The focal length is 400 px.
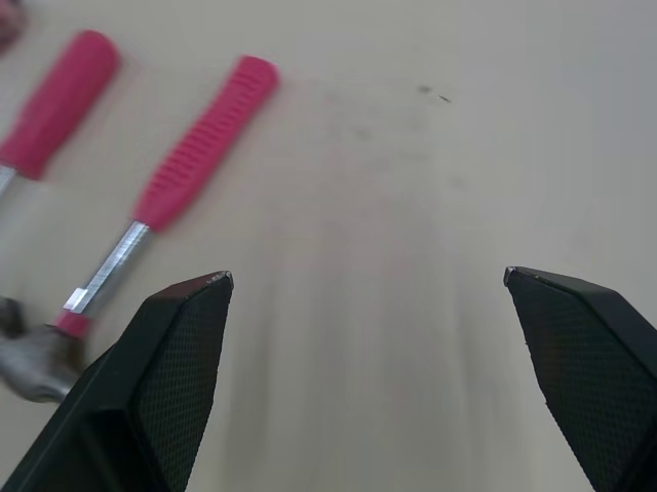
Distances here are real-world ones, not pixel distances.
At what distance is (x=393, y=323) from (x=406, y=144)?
0.089 metres

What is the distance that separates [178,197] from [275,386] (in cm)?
9.2

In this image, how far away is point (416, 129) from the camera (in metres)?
0.198

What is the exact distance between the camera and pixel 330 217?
0.179m

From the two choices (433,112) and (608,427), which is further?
(433,112)

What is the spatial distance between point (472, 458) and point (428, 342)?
4.0 cm

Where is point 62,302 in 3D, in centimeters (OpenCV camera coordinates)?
(-11.2, 2.3, 16.8)

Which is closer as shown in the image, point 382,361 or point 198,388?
point 198,388

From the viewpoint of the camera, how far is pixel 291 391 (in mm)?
147

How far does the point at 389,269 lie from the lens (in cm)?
16.7

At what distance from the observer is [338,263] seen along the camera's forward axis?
16.9cm

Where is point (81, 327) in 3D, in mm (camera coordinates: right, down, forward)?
(-97, 31, 158)

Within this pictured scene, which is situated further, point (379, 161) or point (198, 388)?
point (379, 161)

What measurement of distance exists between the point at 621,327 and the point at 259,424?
116 mm

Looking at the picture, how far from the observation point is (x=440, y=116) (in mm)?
201

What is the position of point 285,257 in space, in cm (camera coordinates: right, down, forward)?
(-1.8, 0.4, 17.2)

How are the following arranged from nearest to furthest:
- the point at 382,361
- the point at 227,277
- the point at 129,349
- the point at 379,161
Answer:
1. the point at 129,349
2. the point at 227,277
3. the point at 382,361
4. the point at 379,161

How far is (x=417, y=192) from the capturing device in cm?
18.3

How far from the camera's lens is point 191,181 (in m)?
0.181

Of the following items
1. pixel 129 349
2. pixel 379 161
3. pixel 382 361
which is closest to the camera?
pixel 129 349

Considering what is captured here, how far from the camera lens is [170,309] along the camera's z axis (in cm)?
7.1

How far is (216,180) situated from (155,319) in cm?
13.0

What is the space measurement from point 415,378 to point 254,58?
0.171 m
